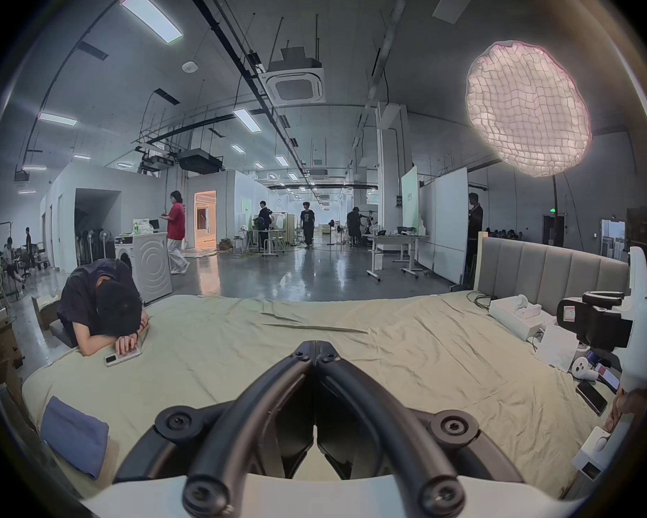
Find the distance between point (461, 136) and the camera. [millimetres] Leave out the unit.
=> 5365
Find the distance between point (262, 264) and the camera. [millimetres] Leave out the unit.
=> 4576
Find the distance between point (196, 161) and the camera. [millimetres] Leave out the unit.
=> 5425
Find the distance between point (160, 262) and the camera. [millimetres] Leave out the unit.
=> 2021
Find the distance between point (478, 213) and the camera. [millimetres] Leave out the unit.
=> 3382
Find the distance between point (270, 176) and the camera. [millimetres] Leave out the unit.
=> 7319
